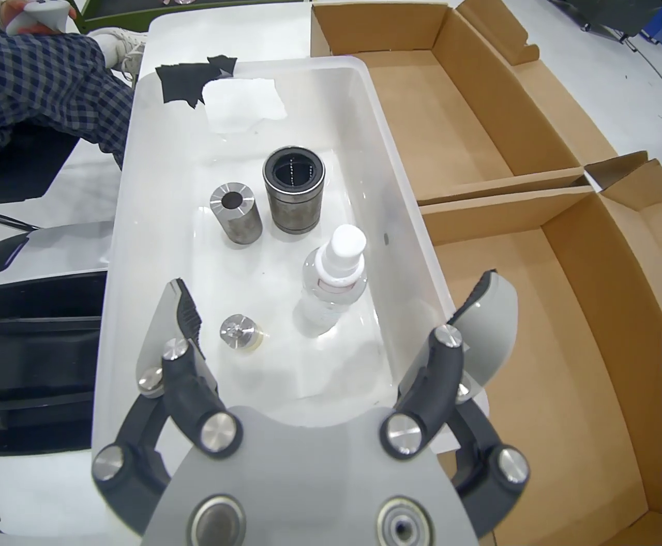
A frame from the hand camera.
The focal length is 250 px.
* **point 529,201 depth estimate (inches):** 8
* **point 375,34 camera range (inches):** 14
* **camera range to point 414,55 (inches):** 15
